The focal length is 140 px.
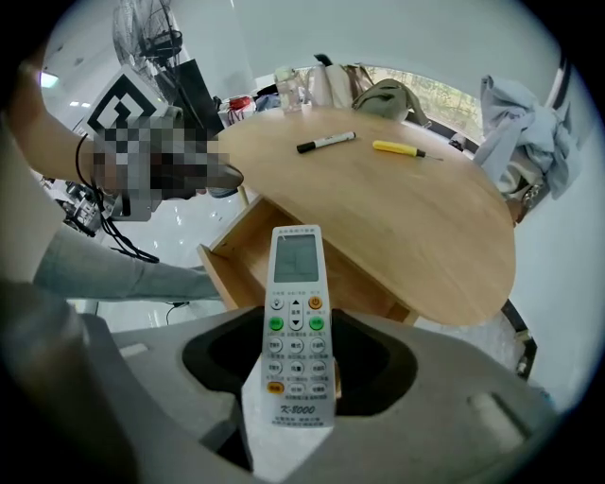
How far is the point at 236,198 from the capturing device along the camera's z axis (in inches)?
36.49

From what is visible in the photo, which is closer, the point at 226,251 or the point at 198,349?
the point at 198,349

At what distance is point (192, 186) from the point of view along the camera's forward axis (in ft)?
0.473

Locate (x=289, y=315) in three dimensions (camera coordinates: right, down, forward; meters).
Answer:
(-0.006, 0.053, 0.090)

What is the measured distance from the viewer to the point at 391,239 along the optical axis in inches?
6.15

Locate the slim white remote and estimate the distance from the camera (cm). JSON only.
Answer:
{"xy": [295, 321], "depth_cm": 8.7}

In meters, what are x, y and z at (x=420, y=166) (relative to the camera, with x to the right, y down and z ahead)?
(0.239, -0.140, 0.214)

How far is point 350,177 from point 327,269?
0.552 ft

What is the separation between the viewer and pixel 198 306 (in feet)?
2.096

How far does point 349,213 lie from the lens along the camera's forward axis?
0.185 metres

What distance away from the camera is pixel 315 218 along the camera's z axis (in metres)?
0.189

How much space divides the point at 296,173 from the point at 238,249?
0.206m

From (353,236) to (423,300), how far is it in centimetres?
10.7

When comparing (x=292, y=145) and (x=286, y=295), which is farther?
(x=292, y=145)

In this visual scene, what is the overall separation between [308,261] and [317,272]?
1.1 cm

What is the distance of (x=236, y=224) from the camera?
27.6 centimetres

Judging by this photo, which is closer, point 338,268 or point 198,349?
point 198,349

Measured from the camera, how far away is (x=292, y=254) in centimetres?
11.1
